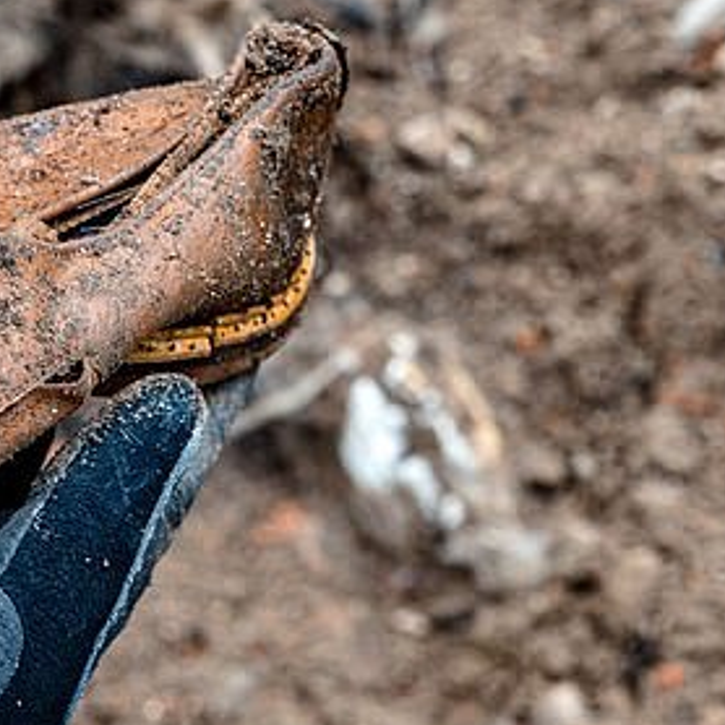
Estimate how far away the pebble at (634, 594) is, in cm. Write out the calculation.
Endpoints: (641, 545), (619, 631)
Real size: about 2.4 cm
Size in the image = sqrt((641 - 619)^2 + (631 - 545)^2) = 89 px
Focal length: about 3210 px
Depth = focal length * real size / size in the image = 3210 * 2.4 / 89 = 86.6 cm
